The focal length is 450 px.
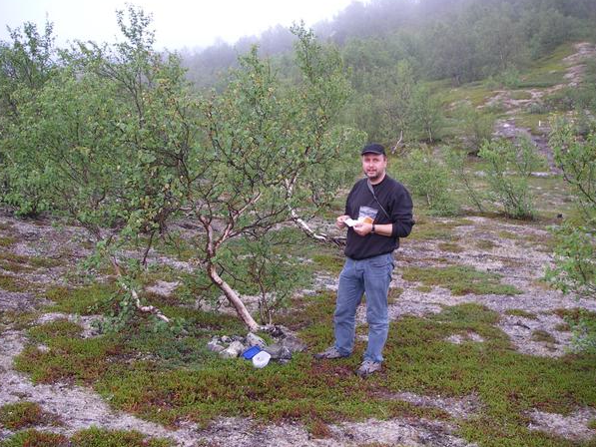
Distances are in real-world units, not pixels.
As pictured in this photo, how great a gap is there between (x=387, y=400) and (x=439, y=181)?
27032 mm

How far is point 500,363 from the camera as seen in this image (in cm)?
1088

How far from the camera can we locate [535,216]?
101 ft

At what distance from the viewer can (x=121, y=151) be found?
32.4 feet

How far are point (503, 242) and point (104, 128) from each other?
71.3 feet

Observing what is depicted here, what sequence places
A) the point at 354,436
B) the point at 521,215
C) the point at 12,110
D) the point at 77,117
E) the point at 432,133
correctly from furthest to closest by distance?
the point at 432,133
the point at 521,215
the point at 12,110
the point at 77,117
the point at 354,436

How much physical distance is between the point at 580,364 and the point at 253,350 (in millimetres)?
7973

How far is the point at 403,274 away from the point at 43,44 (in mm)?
20882

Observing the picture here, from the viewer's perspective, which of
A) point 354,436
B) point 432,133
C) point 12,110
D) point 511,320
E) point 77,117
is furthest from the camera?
point 432,133

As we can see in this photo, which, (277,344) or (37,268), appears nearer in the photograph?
(277,344)

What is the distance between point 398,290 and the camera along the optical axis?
1702 cm

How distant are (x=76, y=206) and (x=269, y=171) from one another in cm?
521

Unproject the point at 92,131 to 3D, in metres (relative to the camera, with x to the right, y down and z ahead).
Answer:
(-4.94, -2.22, 10.65)

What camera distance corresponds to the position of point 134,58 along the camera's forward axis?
61.9 ft

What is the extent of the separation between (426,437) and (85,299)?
401 inches

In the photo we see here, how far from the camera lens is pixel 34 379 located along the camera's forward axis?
8413 millimetres

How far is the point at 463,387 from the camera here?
375 inches

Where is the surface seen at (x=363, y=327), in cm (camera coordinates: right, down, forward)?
(190, 301, 1290)

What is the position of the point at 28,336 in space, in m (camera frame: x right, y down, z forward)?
(-6.34, 2.67, 10.39)

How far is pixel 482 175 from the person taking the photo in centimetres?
4722

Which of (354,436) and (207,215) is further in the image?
(207,215)

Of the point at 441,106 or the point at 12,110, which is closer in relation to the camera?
the point at 12,110

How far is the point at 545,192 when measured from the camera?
134 ft
